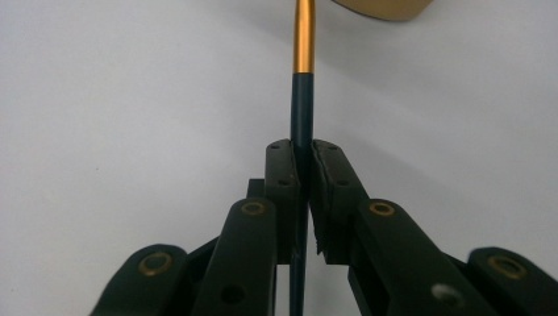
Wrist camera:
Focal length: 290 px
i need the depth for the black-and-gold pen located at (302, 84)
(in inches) 3.4 inches
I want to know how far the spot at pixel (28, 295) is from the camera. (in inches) 6.2 inches
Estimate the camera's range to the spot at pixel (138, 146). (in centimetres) 15.9 centimetres
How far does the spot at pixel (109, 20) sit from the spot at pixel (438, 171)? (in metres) 0.203 metres
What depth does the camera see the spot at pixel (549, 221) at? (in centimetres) 13.2 centimetres
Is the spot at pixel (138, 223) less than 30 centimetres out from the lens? Yes
